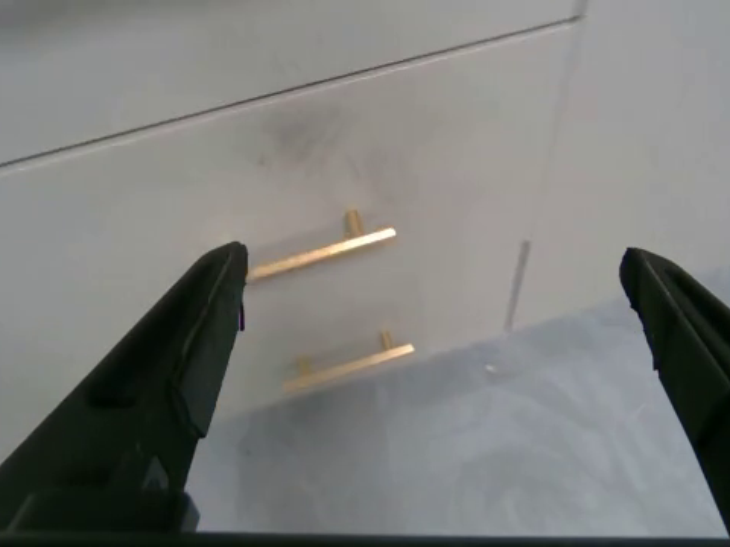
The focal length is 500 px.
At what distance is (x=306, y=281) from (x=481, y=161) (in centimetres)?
19.4

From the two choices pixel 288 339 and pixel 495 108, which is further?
pixel 288 339

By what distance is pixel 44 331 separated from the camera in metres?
0.429

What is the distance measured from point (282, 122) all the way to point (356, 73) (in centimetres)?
5.7

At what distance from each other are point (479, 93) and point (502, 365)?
49.4 centimetres

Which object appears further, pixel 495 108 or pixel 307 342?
pixel 307 342

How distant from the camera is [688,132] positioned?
18.40 inches

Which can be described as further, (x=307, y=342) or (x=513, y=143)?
(x=307, y=342)

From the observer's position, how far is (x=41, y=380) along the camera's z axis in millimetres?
488

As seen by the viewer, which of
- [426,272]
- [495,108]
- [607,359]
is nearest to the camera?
[495,108]

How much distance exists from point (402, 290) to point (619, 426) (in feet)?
1.301

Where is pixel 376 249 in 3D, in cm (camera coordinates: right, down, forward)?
(1.2, -2.2, 46.5)

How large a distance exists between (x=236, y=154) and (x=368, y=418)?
0.509 m

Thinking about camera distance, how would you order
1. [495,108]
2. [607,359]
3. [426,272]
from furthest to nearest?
[607,359] > [426,272] > [495,108]

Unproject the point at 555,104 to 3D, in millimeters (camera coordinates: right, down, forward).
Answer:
(152, -134, 383)

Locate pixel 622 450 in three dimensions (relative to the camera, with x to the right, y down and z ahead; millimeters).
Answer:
(355, 244, 657)

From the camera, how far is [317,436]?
2.428 ft

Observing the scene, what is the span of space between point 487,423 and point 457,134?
473 millimetres

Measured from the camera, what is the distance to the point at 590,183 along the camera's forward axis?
487 mm

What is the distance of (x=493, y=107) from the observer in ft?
1.201

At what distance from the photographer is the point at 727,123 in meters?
0.472

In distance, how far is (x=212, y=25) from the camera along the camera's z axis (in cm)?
26.7

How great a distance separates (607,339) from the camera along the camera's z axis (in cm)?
73.7
